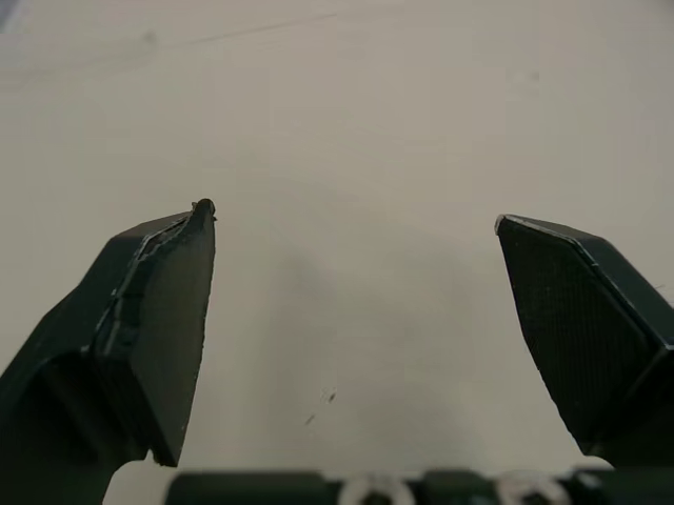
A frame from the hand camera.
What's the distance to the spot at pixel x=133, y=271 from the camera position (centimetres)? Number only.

6.2

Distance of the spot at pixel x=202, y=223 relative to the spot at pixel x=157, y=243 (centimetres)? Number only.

1.9

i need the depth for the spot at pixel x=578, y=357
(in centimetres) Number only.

6.9

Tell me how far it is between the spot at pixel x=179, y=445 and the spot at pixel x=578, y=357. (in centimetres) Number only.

6.9

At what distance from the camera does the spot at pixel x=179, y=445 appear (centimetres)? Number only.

7.0

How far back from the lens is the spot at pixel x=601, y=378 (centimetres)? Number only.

6.4

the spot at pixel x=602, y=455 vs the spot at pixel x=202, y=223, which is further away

spot at pixel x=202, y=223

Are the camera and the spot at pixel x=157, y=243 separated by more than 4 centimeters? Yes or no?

yes

